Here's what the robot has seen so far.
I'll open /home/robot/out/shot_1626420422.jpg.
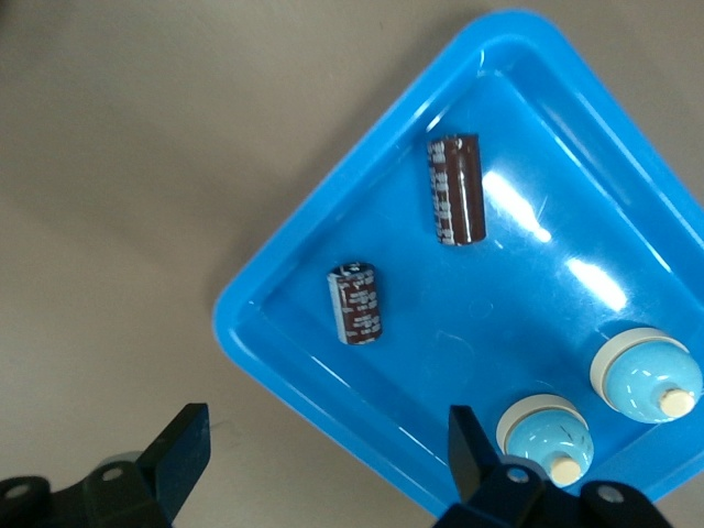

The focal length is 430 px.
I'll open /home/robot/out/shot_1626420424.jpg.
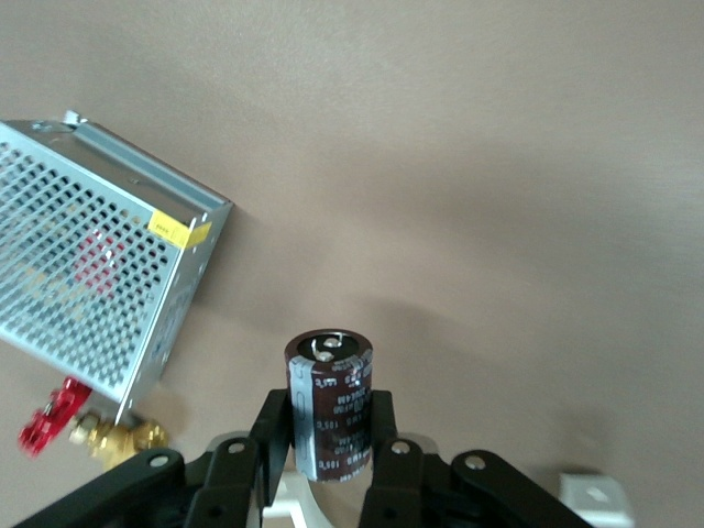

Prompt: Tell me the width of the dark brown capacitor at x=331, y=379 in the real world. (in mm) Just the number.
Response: 27

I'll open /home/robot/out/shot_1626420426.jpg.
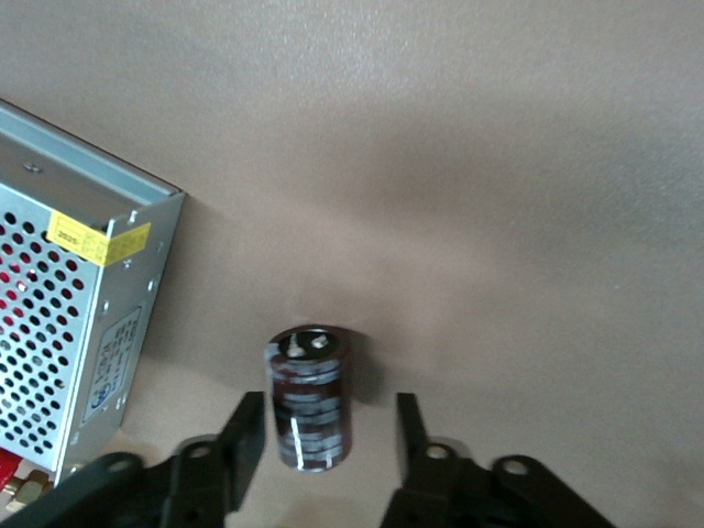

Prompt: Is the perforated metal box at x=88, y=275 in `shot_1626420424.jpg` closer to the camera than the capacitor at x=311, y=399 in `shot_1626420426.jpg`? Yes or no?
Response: No

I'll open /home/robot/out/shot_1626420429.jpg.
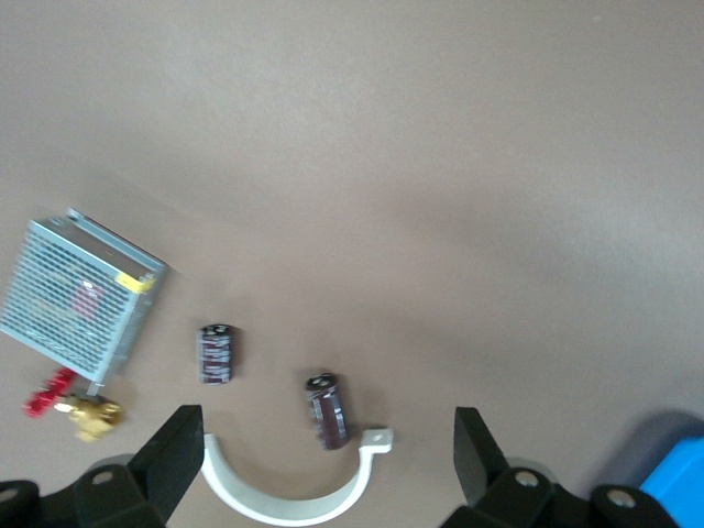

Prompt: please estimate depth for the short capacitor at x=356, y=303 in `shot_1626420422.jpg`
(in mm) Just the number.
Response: 263

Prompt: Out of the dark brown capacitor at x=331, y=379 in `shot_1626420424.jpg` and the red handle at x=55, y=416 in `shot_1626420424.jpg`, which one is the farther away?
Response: red handle

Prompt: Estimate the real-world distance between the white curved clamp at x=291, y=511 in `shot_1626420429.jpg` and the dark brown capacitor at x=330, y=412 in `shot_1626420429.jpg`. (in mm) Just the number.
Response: 127

